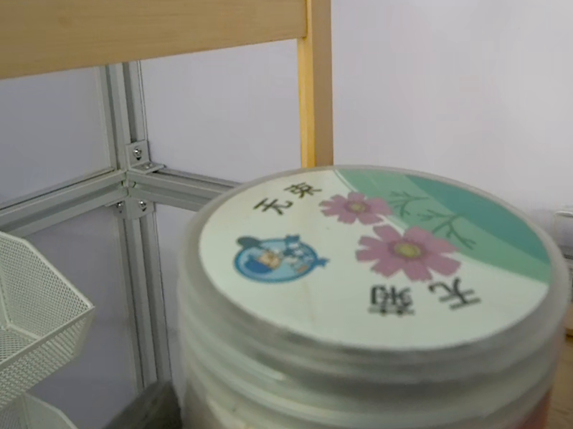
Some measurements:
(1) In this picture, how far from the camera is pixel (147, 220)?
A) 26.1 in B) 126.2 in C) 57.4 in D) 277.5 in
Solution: A)
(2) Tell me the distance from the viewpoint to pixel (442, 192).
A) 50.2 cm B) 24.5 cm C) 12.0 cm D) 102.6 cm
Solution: C)
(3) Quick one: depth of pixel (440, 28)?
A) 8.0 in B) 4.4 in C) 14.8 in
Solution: C)
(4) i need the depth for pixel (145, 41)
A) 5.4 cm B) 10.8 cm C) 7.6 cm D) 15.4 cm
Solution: D)
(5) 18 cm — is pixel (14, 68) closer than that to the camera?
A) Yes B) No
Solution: A)
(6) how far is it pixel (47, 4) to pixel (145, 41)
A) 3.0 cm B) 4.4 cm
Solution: A)
